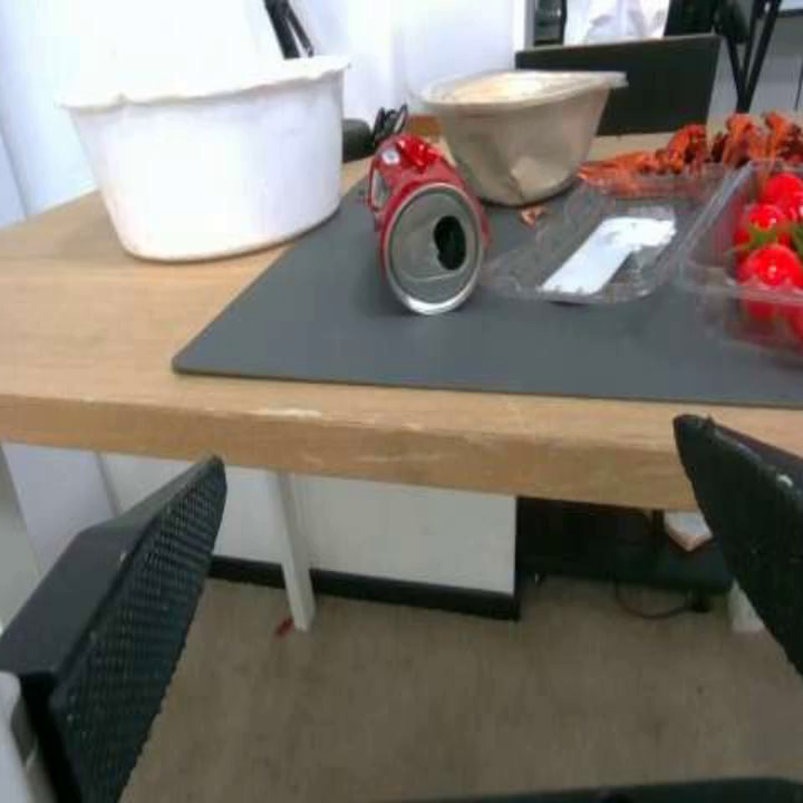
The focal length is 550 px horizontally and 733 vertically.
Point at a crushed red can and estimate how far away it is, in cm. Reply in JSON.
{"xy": [428, 219], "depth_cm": 28.2}
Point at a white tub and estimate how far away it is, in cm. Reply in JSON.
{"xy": [210, 171], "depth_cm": 37.8}
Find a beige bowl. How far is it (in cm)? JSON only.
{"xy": [519, 126], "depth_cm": 39.8}
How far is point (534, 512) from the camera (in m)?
1.271
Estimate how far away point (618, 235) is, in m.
0.355
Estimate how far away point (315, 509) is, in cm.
118.1
